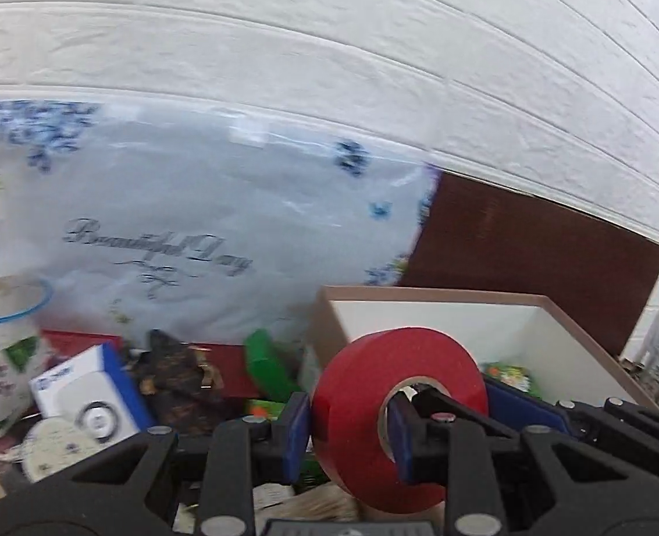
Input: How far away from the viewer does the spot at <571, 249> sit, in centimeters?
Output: I'd estimate 49.0 cm.
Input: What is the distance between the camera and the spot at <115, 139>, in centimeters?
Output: The spot at <115, 139> sits about 30.9 cm away.
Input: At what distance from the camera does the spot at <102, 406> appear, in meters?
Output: It's about 0.270 m away.
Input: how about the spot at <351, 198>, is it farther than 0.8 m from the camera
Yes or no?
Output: no
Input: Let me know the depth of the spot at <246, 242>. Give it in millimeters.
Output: Around 381 mm.
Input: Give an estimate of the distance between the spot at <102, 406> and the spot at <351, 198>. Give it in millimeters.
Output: 271 mm
